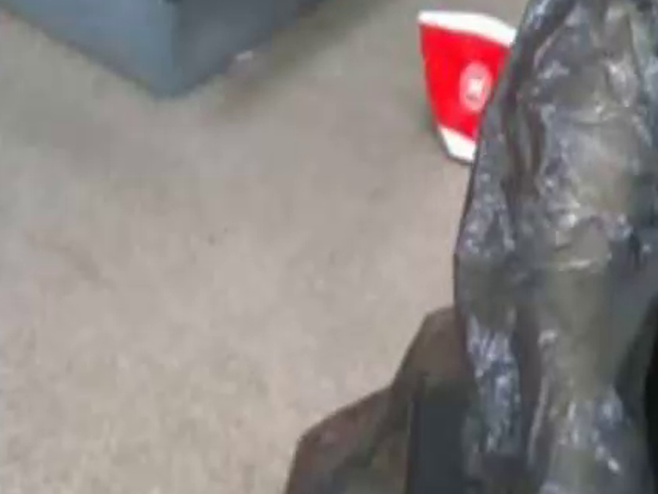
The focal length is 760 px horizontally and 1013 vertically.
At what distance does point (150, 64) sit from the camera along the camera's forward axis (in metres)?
0.796

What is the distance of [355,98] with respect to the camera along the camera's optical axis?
0.880m

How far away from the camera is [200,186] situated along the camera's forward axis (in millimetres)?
734

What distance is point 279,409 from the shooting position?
57.5 centimetres

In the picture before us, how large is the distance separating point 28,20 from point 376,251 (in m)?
0.411

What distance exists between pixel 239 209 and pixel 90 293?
152mm

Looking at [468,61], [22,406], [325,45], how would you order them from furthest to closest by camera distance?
[325,45], [468,61], [22,406]

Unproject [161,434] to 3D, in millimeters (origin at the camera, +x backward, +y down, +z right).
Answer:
(-545, 99, -114)

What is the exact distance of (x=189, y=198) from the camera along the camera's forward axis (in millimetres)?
721

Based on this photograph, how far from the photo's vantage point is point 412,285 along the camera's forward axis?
0.688m

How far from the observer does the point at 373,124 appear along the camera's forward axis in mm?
852

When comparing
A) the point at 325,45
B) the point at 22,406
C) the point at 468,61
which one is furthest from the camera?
the point at 325,45

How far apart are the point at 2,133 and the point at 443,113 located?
1.385ft

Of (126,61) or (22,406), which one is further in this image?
(126,61)

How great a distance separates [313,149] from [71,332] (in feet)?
0.975

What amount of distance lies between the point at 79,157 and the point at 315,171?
213 millimetres

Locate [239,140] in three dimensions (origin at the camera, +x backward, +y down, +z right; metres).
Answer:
(-0.792, -0.078, -0.084)

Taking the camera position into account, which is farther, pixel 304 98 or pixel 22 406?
pixel 304 98

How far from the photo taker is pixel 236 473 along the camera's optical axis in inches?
20.94

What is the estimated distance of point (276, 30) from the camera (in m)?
0.933

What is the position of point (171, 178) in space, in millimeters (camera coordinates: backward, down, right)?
(-734, -44, -140)

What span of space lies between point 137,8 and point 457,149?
0.333m
